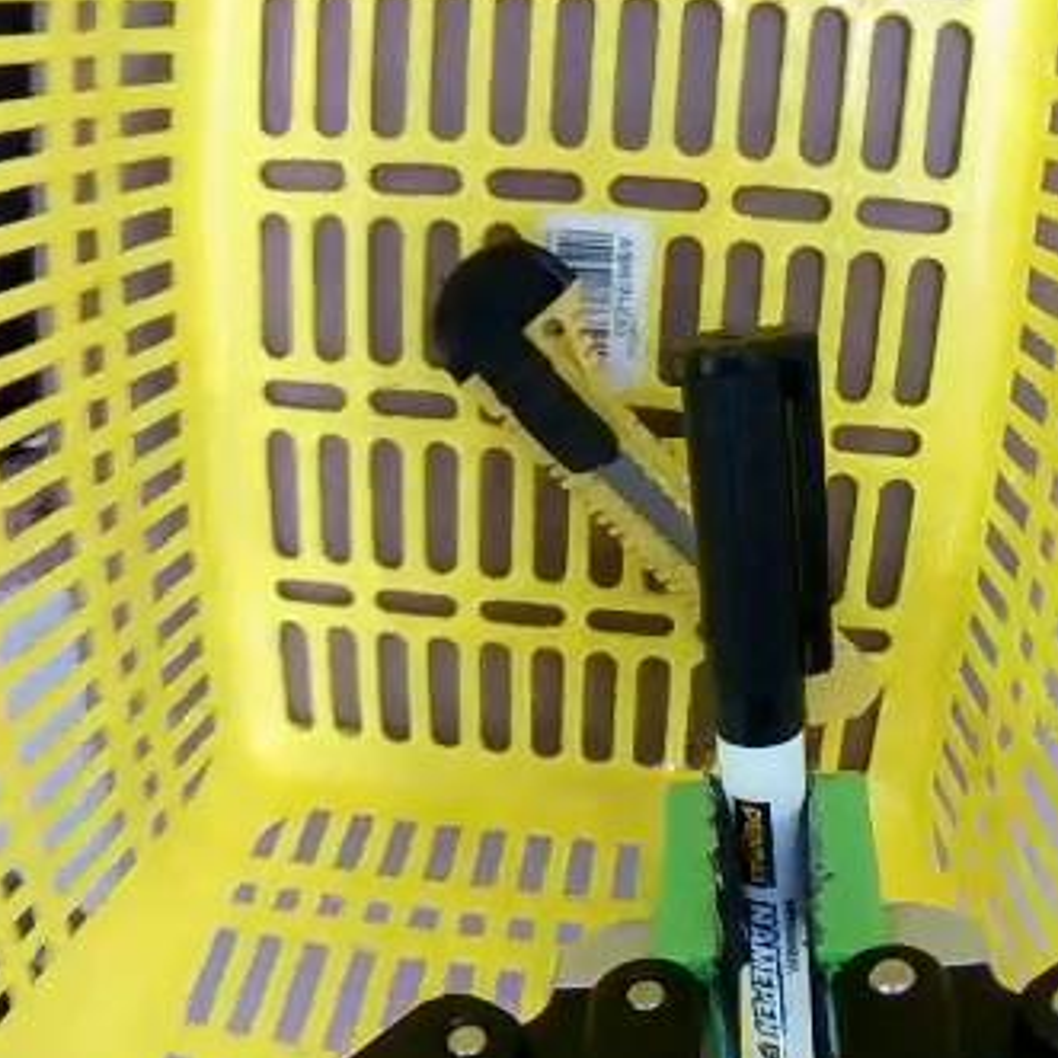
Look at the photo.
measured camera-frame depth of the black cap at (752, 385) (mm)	123
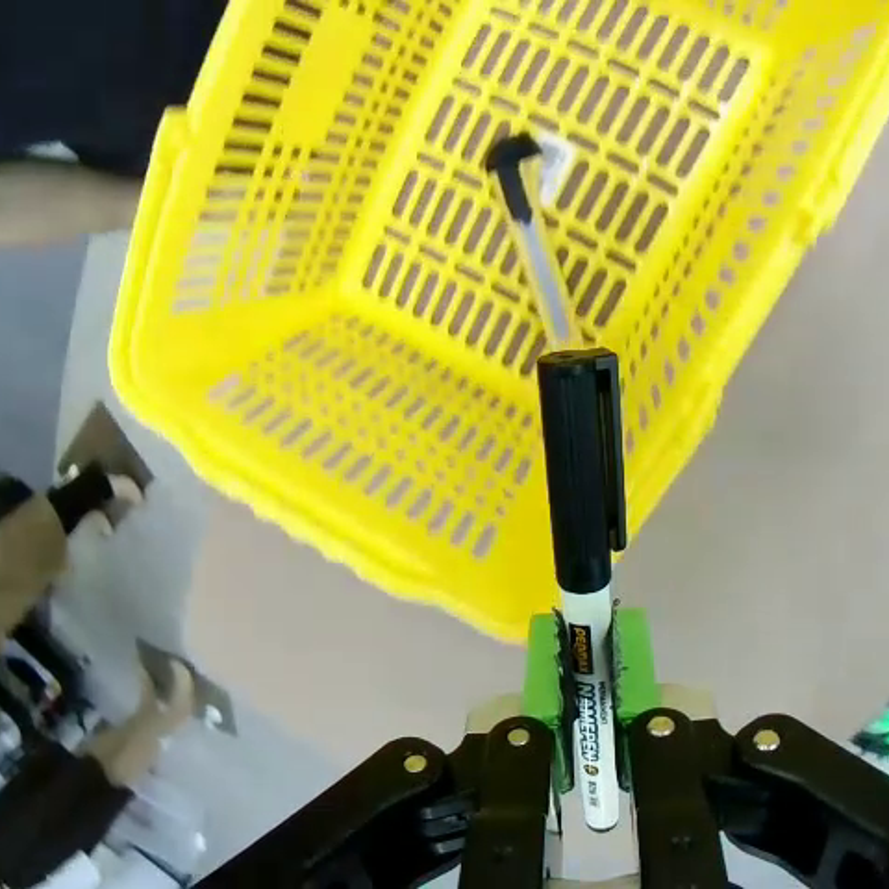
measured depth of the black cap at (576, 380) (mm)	121
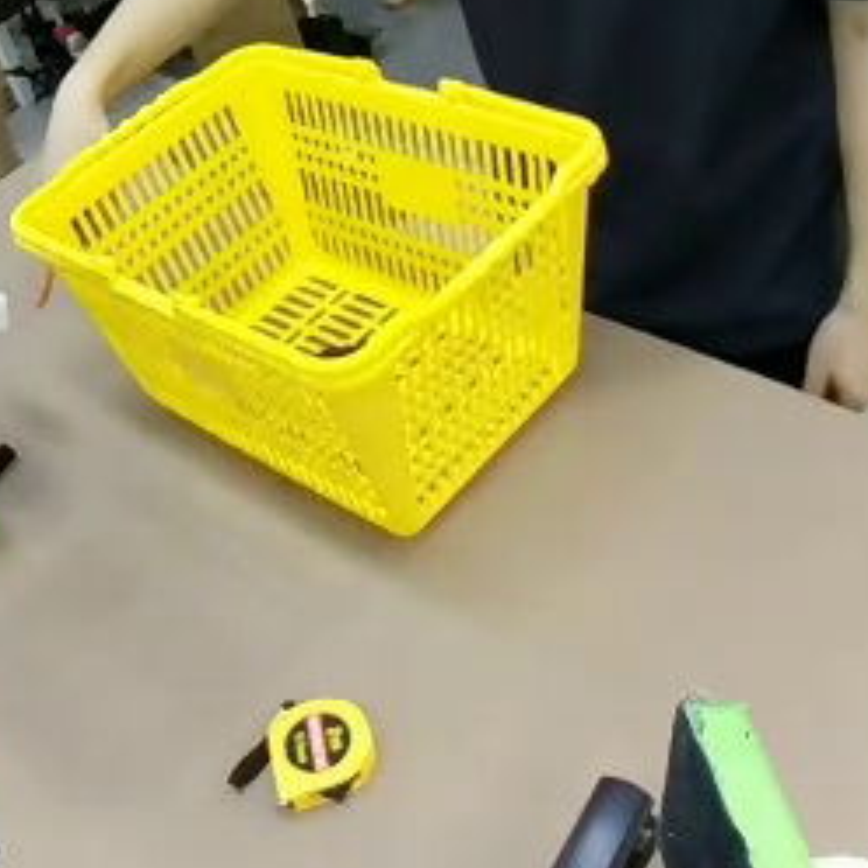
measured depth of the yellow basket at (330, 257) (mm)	1031
